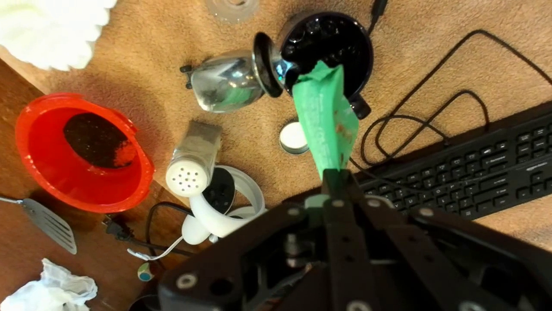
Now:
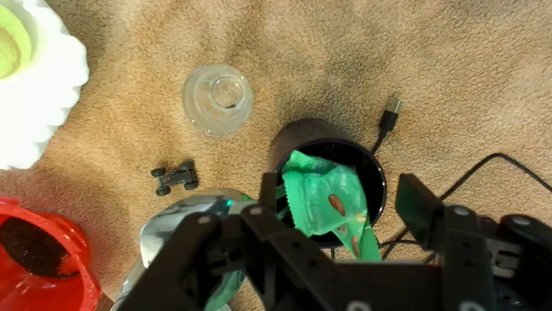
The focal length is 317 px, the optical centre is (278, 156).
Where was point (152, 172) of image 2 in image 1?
[181, 68]
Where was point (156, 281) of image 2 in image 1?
on the gripper
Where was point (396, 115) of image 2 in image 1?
[385, 0]
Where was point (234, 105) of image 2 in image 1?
[244, 2]
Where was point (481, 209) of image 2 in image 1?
[463, 84]
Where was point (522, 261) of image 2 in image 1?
on the gripper
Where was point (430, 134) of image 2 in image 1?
[417, 17]
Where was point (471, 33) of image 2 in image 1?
out of view
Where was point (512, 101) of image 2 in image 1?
out of view
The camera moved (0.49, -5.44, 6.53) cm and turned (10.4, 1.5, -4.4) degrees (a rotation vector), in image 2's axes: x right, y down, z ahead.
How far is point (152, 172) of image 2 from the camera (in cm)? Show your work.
Match in image 1: (181, 68)
Lens distortion: small
Without the rotation = (181, 68) rotated by (-10.4, -1.5, 4.4) degrees = (180, 120)
Parallax in y = 120 - 172 = -52 px
Pixels from centre = 120 - 156 = -36 px
Depth = (focal length * move down - pixels from centre * move ahead) / parallax = (317 * (-5.44) - (-36) * 6.53) / (-52) = (-1724.48 - (-235.08)) / (-52) = -1489.4 / (-52) = 28.6 cm
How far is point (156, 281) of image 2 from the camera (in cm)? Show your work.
Match in image 1: it moves with the camera, so can't triangulate
Depth by eye ≈ 8.5 cm
